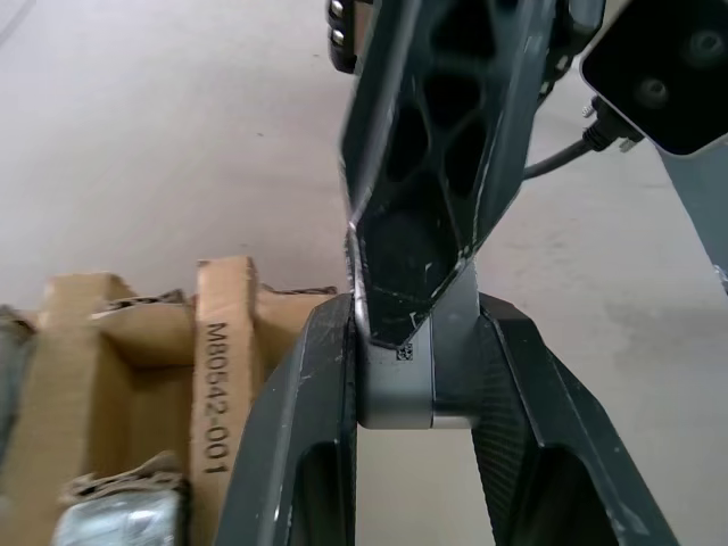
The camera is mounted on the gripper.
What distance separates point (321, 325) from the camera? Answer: Close to 0.080 meters.
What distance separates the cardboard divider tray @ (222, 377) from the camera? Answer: Close to 0.129 meters.
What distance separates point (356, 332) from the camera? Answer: Close to 0.081 meters.
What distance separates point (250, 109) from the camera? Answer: Close to 0.243 meters.
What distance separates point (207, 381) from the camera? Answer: Close to 0.129 meters.
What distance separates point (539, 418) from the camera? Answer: Close to 0.061 meters.
